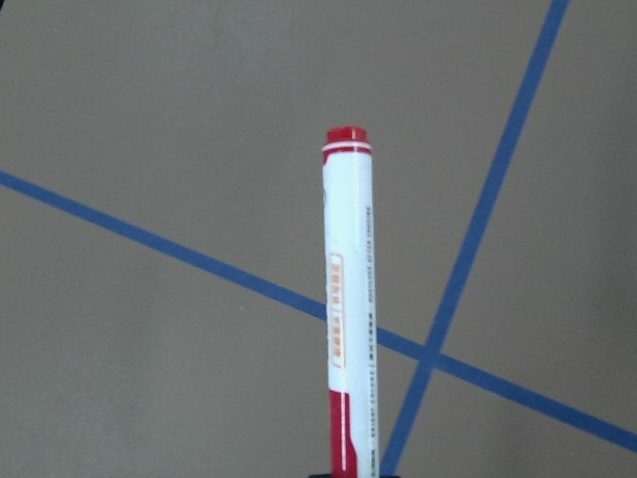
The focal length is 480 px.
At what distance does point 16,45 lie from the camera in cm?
38.8

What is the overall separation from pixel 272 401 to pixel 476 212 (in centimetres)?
18.0

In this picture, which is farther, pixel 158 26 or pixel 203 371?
pixel 158 26

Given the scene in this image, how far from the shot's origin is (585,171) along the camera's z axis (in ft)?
0.96

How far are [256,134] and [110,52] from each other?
13.8 cm

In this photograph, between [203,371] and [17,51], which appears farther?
[17,51]

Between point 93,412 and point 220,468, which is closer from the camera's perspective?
point 220,468

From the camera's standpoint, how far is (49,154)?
0.37m

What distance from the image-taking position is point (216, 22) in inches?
13.88

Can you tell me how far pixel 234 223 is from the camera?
0.34 m

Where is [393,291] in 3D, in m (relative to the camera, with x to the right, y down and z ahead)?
(0.048, 0.034, 0.309)

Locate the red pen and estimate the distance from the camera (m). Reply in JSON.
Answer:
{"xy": [347, 306], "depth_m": 0.135}

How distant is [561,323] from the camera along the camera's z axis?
28.6cm

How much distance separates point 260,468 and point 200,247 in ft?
0.50

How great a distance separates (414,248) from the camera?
0.31 meters

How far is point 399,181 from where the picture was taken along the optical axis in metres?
0.31

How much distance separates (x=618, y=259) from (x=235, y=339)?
0.24 meters

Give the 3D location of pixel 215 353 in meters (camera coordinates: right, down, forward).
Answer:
(-0.070, 0.079, 0.329)
